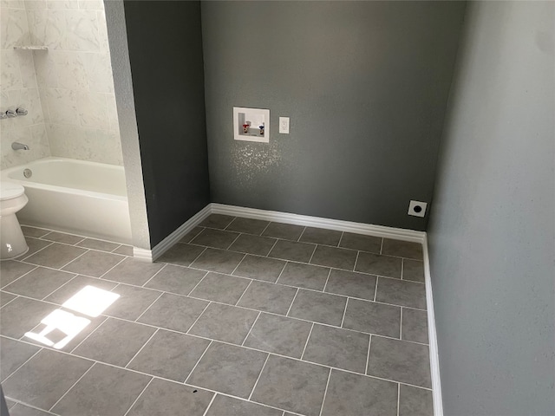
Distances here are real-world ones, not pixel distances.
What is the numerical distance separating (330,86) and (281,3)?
2.00 feet

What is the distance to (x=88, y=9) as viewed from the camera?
3072mm

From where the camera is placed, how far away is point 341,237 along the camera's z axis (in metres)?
3.07

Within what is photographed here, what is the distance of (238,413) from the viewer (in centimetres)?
163

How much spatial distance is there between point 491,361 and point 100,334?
173cm

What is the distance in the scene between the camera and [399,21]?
255 cm

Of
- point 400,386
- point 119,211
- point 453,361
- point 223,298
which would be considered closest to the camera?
point 453,361

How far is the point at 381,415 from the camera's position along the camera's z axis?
1633 mm

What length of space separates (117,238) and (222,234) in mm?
730

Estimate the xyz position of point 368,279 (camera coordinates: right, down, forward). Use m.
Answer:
(0.56, 0.43, 2.54)

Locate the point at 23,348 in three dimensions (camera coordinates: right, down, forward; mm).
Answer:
(-1172, 651, 1934)

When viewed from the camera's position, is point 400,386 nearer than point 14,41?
Yes

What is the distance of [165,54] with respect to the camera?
2541 mm

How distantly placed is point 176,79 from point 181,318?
1.51 meters

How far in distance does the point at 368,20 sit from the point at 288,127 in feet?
2.82

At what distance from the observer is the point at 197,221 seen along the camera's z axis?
3.21 m

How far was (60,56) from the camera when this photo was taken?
3256mm

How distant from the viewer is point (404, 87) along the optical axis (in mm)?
2670

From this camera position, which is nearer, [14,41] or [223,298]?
[223,298]

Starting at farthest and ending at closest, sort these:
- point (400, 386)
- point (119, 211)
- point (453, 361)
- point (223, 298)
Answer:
point (119, 211), point (223, 298), point (400, 386), point (453, 361)

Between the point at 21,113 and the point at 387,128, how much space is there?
2793mm

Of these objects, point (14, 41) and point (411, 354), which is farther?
point (14, 41)

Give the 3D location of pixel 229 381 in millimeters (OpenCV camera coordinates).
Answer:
(-205, 739, 1778)
